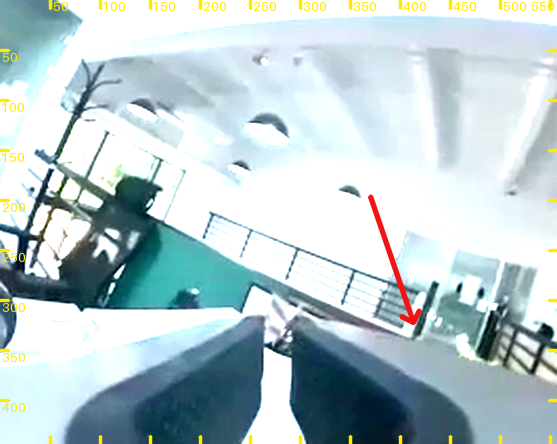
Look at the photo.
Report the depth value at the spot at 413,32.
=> 115 cm from the camera.
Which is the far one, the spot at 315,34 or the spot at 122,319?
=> The spot at 315,34, I'd say.
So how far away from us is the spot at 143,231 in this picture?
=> Somewhere near 136 cm.
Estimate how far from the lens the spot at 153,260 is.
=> About 136 cm.
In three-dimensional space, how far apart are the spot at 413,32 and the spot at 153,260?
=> About 154 cm, straight-line.
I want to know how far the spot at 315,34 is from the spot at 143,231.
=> About 129 cm apart.
